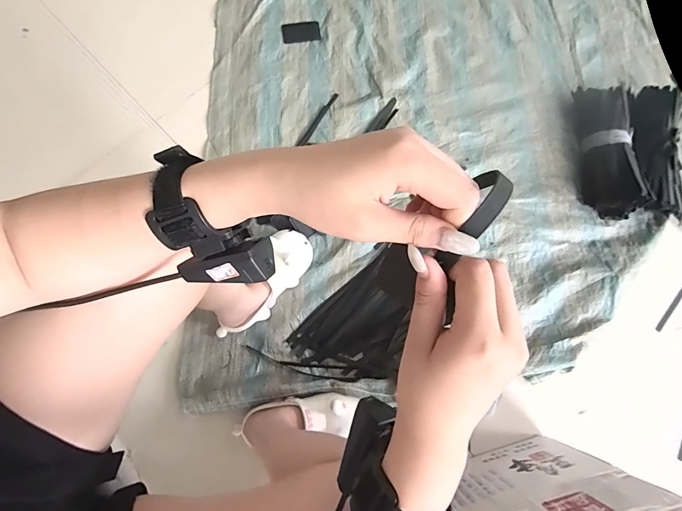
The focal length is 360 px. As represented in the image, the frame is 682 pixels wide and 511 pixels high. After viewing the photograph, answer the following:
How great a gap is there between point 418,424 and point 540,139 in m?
0.922

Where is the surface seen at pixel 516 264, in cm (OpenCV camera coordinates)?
(39.8, 2.0, 80.9)

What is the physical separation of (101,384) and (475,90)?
100.4cm

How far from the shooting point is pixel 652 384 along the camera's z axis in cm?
76.3

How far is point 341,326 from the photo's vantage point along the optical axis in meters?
0.739

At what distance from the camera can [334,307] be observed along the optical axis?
76.4 centimetres

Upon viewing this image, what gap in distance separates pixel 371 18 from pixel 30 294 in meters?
1.039

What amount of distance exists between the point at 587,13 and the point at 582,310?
0.873 metres

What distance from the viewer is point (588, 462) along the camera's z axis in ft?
1.859

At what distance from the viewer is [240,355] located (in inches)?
29.08

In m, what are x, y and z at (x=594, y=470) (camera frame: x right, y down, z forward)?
(0.382, 0.325, 0.536)

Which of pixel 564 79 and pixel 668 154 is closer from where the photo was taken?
pixel 668 154

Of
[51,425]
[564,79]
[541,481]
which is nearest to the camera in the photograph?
[51,425]

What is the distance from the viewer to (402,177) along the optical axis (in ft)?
0.568

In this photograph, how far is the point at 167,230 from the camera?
223 mm

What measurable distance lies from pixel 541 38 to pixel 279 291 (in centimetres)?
100.0

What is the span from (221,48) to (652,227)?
3.809 ft

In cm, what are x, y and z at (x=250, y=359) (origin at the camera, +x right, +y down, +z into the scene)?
(-18.9, 21.6, 73.9)

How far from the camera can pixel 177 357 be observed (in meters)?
0.749

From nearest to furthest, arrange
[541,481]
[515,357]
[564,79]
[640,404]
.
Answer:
1. [515,357]
2. [541,481]
3. [640,404]
4. [564,79]

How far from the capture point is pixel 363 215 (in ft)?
0.607

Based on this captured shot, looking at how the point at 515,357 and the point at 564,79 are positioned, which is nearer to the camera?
the point at 515,357

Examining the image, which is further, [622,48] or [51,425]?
[622,48]
